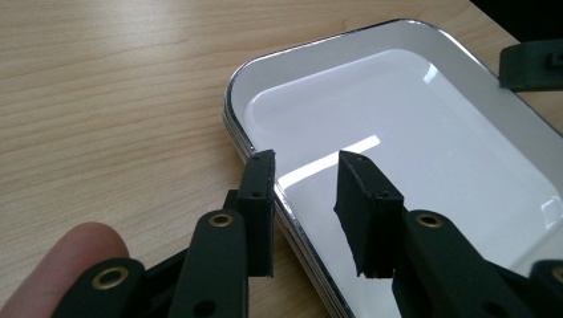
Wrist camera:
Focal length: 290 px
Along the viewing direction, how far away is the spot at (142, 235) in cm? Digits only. 11.8
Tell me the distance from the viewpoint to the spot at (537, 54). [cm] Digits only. 15.1
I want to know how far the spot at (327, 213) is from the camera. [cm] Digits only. 12.8
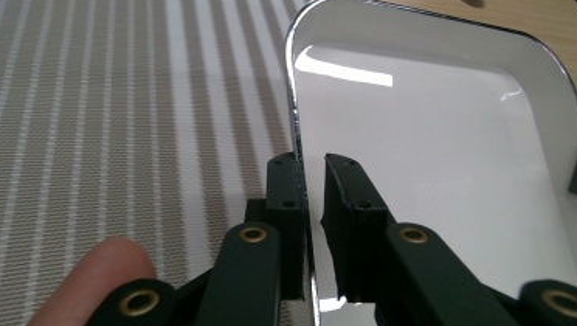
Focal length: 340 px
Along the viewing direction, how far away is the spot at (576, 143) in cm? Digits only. 15.6
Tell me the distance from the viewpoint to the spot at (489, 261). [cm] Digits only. 14.0
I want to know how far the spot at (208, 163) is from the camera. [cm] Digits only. 19.2
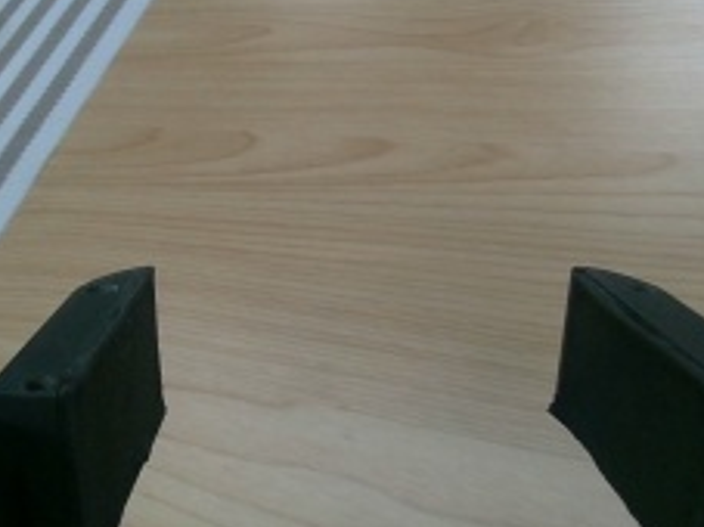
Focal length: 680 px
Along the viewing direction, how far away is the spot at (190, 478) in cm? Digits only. 16.9
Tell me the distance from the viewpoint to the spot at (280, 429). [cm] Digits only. 17.3
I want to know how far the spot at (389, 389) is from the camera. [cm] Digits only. 17.4
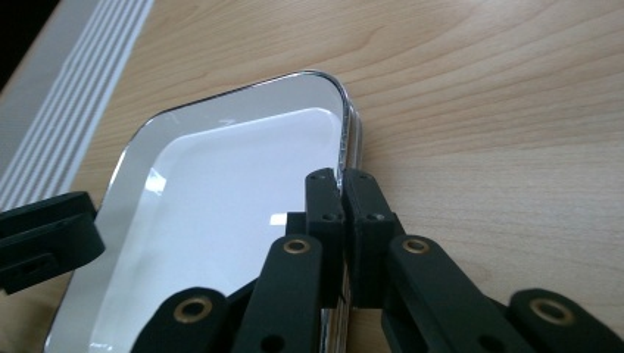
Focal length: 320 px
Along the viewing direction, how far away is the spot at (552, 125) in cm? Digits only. 12.0
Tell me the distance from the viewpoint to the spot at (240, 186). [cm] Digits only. 17.2
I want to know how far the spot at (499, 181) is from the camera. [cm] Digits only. 12.1
